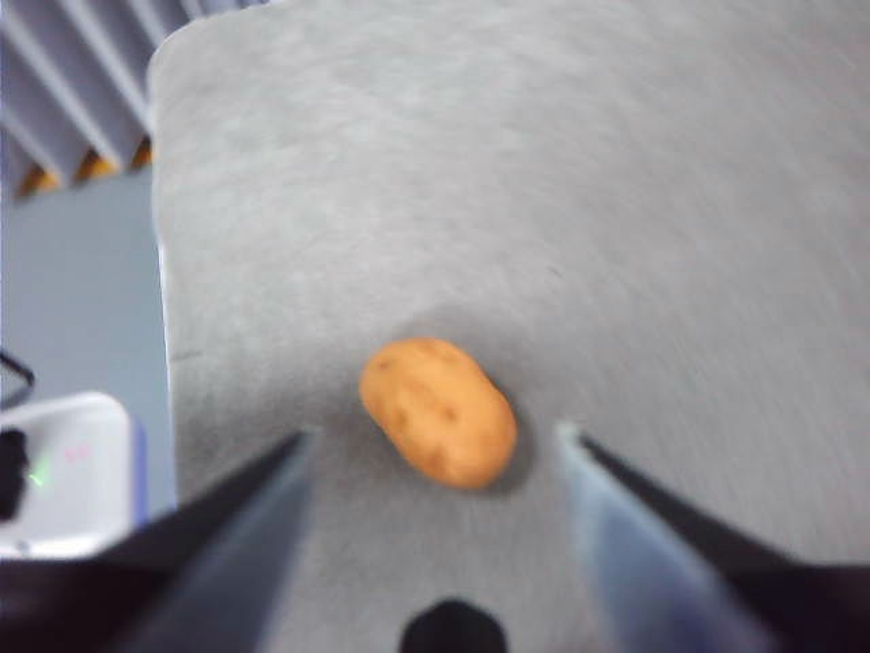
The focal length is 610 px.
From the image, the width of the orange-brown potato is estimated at 6 cm.
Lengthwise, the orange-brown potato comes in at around 9 cm.
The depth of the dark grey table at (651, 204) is 41 cm.
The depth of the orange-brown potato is 30 cm.
